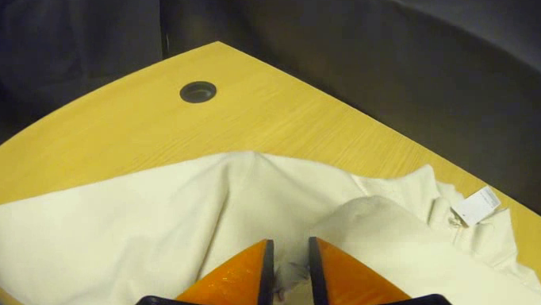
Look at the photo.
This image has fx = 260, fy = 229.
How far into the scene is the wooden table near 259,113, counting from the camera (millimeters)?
331 mm
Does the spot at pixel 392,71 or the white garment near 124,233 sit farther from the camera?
the spot at pixel 392,71
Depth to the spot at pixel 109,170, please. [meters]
0.248 m
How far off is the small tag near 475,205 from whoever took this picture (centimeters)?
23.2 cm
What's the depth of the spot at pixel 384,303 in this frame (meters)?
0.075 m
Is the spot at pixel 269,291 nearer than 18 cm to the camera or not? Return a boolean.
true
